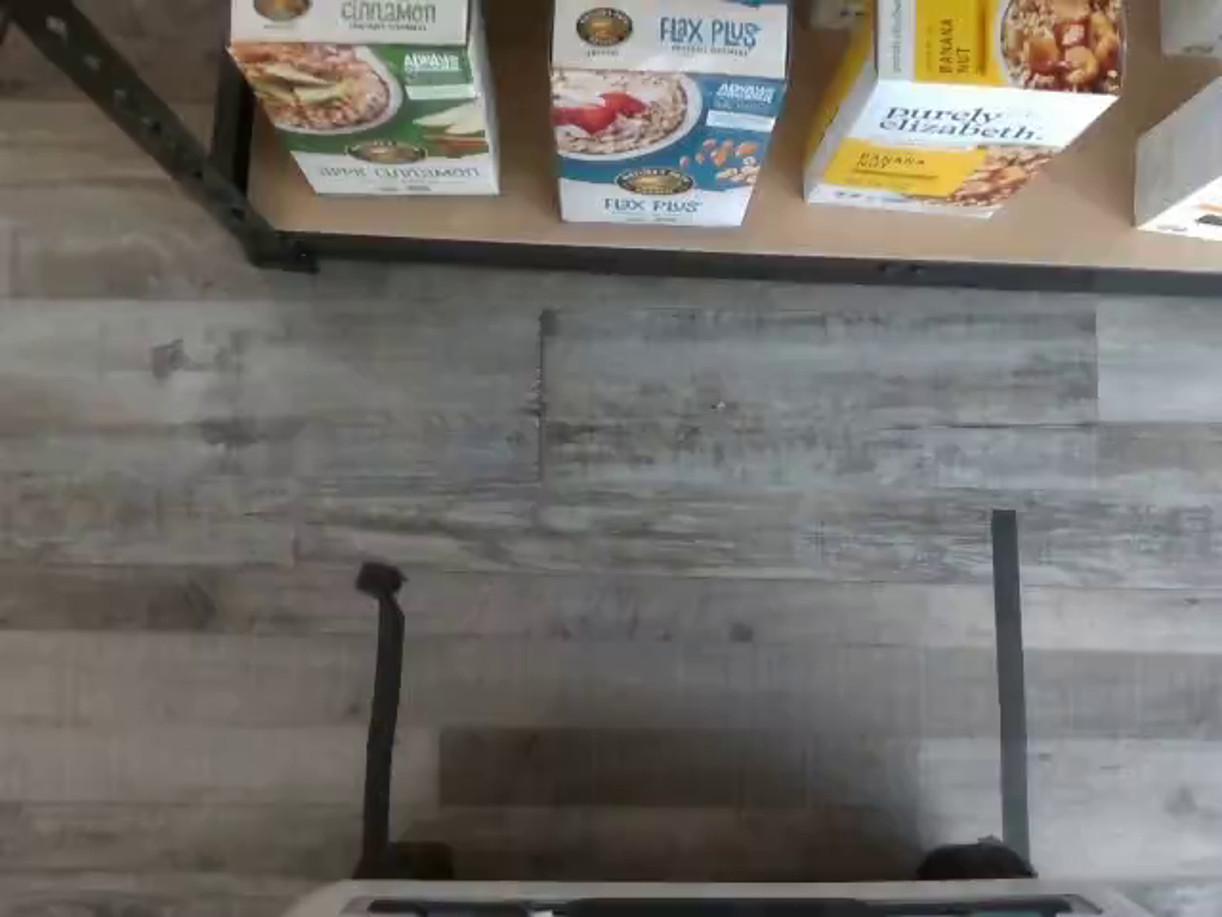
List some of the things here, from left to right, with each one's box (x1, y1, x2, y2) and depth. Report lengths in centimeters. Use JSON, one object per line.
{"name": "white box", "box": [229, 0, 498, 195], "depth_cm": 64.2}
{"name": "wooden shelf", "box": [250, 0, 1222, 275], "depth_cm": 81.0}
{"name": "blue flax oatmeal box", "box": [552, 0, 790, 227], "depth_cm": 63.9}
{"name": "yellow and white granola box", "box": [806, 0, 1125, 218], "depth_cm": 63.6}

